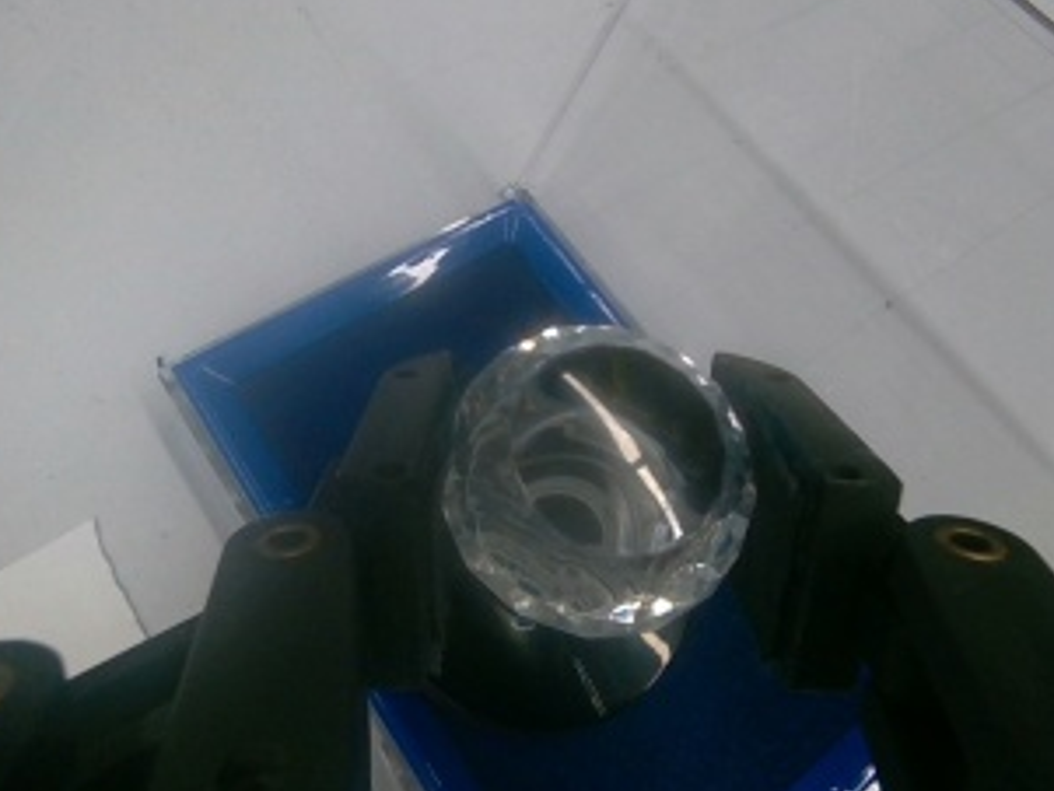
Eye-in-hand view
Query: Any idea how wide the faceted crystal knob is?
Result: About 3.5 centimeters, judging by the image.
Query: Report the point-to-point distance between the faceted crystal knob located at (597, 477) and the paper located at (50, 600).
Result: I'd say 11.2 centimeters.
